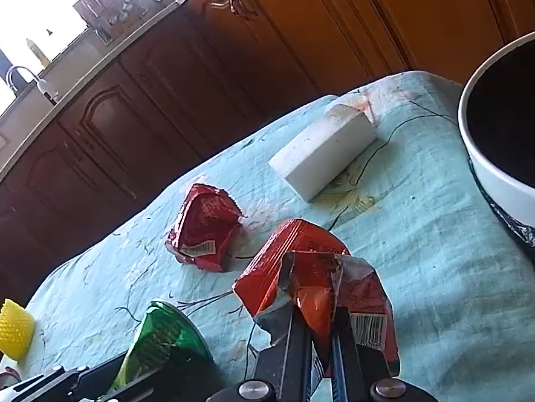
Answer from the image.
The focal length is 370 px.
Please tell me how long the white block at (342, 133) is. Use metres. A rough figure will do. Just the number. 0.08
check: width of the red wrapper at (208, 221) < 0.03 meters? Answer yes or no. no
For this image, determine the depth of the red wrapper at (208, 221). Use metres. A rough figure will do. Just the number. 0.30
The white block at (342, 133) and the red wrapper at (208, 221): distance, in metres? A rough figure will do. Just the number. 0.13
